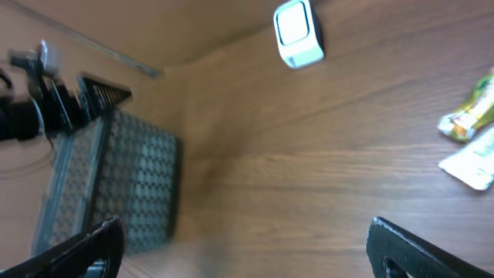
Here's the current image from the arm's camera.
[request] Given the gripper's current pointing direction, how far ahead of the fingertips is the green packet at column 460, row 123?
[reply] around 254 mm
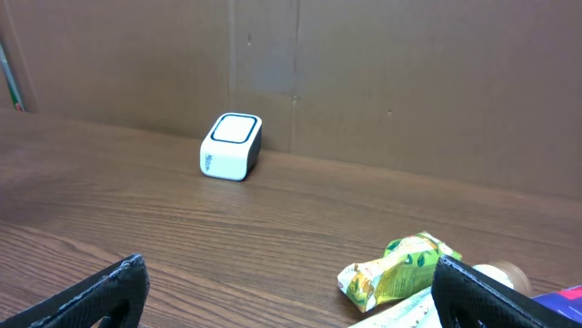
[request] Given the gripper's current pointing direction, how far ahead of the fingertips is the green packet?
[reply] around 143 mm
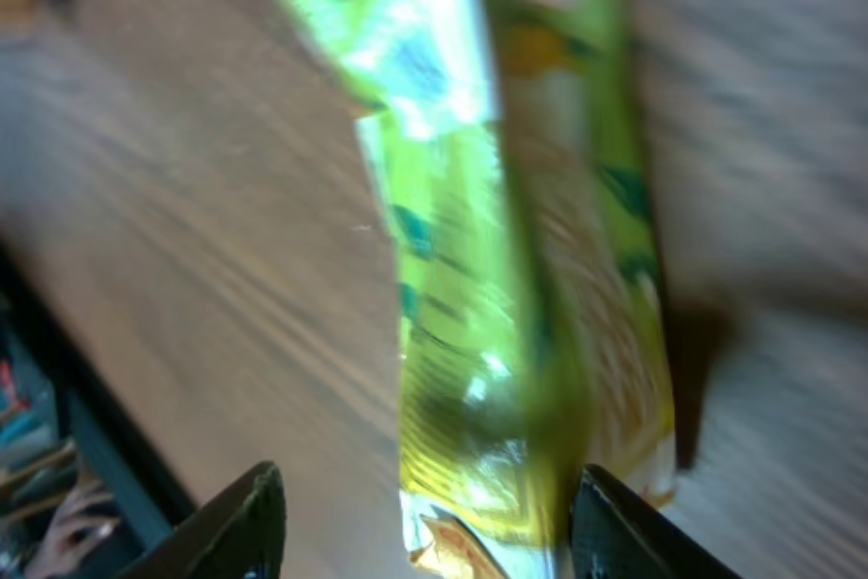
[request] Given the gripper's current pointing direction, how far ahead of the fingertips is the packet?
[reply] around 31 mm
